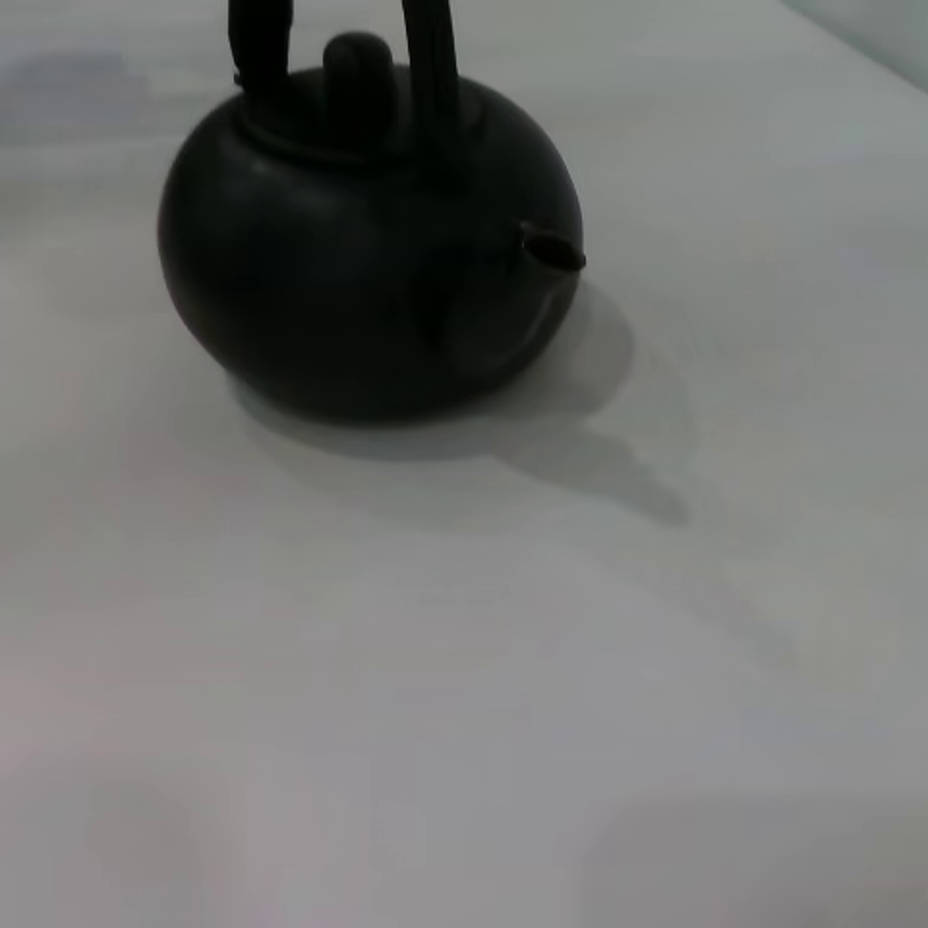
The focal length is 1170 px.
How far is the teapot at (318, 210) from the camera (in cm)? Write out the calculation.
Physical span ≈ 12.5 cm
Opposite edges: (159, 210), (580, 210)
Apparent span = 580 − 159 = 421 px
Depth = focal length × physical span / apparent span = 1170 × 12.5 / 421 = 34.7 cm
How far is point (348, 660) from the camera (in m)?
0.301
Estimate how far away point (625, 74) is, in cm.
60.3
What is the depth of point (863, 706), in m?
0.294
